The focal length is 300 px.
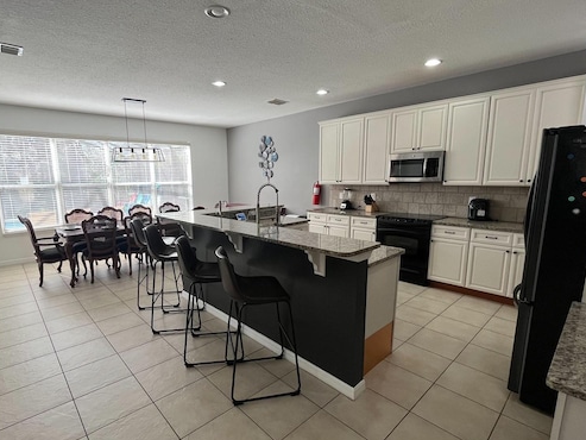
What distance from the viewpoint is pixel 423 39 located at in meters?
2.86

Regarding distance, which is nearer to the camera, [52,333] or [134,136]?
[52,333]

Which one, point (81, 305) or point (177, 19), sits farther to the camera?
point (81, 305)

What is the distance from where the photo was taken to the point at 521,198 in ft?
12.4

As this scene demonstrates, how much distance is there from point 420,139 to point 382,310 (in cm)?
272

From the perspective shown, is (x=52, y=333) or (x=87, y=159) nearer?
(x=52, y=333)

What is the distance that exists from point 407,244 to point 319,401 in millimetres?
2650

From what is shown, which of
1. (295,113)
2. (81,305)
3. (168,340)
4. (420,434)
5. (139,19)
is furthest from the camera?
(295,113)

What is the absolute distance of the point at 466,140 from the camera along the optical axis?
387 centimetres

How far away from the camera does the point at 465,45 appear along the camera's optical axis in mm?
3054

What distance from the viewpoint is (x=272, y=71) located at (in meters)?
3.54

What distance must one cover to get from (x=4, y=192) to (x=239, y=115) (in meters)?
4.24

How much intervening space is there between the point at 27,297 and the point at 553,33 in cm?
622

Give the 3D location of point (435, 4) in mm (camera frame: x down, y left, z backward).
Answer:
(-1511, -989, -2269)

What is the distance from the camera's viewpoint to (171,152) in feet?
22.2

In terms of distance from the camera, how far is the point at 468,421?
1.88 metres

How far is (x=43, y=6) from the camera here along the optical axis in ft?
6.60

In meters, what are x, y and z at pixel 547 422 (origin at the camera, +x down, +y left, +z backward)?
(1.20, -1.49, -1.89)

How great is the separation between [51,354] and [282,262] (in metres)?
2.13

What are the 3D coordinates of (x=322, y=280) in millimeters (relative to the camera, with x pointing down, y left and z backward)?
(414, -195, -2096)

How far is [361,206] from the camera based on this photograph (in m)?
5.22

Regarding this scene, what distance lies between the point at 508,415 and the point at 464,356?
63 centimetres

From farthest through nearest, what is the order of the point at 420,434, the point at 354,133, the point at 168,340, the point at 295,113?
the point at 295,113 > the point at 354,133 > the point at 168,340 > the point at 420,434
